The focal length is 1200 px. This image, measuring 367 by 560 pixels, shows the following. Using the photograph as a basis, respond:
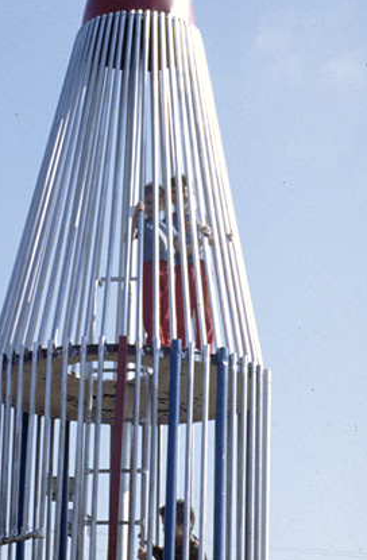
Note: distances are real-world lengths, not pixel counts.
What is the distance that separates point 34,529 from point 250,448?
2079 mm

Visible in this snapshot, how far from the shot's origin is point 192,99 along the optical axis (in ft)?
39.5

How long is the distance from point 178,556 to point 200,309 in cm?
219

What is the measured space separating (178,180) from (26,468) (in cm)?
305

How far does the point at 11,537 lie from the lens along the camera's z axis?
10542mm

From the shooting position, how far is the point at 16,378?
10.9 meters

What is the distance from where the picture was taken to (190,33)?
40.8 feet

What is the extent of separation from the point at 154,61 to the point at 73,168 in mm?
1363

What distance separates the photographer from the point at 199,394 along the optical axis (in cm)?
1175

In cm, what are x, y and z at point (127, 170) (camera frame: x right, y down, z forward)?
(-53, -104, 1138)

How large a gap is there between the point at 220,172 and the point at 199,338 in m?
1.89

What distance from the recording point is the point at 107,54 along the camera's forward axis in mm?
12056

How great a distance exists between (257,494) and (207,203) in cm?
277

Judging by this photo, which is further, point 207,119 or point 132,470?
point 207,119

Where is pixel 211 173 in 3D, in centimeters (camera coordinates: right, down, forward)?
(27, -104, 1165)

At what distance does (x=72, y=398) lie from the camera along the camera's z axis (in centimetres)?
1162

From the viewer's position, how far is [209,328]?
36.0 feet

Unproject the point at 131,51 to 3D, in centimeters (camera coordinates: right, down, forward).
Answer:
(-52, -229, 1199)

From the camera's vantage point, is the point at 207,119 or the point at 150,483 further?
the point at 207,119

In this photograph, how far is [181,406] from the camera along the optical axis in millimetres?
11737
